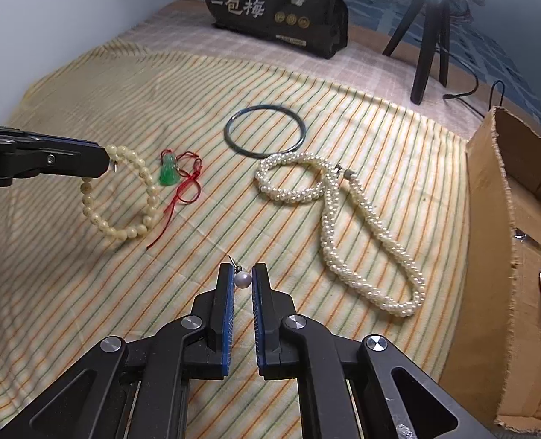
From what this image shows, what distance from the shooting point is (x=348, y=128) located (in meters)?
0.222

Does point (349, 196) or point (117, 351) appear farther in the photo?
point (349, 196)

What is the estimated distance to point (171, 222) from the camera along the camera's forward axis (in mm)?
173

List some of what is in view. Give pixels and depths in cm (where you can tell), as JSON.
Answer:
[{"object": "bead bracelet", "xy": [120, 193]}, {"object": "cardboard box", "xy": [504, 219]}, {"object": "cloth", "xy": [77, 304], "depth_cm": 14.0}, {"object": "pearl earring", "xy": [243, 280], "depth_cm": 12.2}]

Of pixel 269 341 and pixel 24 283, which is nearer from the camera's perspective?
pixel 269 341

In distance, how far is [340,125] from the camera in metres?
0.224

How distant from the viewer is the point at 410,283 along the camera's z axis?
0.153 m

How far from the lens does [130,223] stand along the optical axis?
0.564ft

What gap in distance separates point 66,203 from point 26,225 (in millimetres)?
53

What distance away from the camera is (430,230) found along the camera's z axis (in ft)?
0.561

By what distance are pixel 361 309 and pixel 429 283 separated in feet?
0.180

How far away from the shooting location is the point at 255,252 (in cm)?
16.3

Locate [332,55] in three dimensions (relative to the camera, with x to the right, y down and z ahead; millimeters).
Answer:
(92, -223, 306)

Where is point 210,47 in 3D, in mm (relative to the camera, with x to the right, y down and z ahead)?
(-80, -245, 309)

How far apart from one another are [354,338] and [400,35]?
0.393 m

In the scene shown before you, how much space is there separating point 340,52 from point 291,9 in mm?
94

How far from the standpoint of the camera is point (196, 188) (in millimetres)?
187

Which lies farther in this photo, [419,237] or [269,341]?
[419,237]
